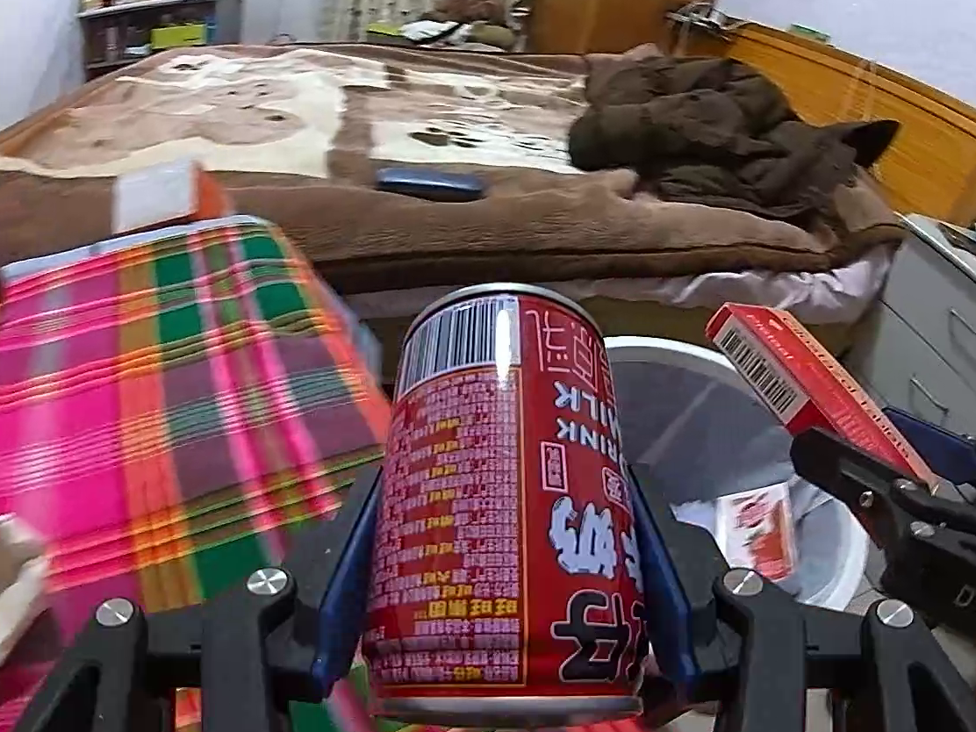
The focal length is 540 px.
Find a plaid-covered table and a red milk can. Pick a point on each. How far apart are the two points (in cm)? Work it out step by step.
Plaid-covered table: pixel (98, 402), depth ~ 25.0 cm
Red milk can: pixel (511, 507), depth ~ 8.1 cm
Difference across the image ~ 23.6 cm
Depth difference = 25.0 - 8.1 = 16.9 cm
Distance = sqrt(difference across the image**2 + depth difference**2) = sqrt(23.6**2 + 16.9**2) = 29.0 cm
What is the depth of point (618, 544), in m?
0.085
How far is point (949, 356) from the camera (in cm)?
64.5
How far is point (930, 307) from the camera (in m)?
0.677
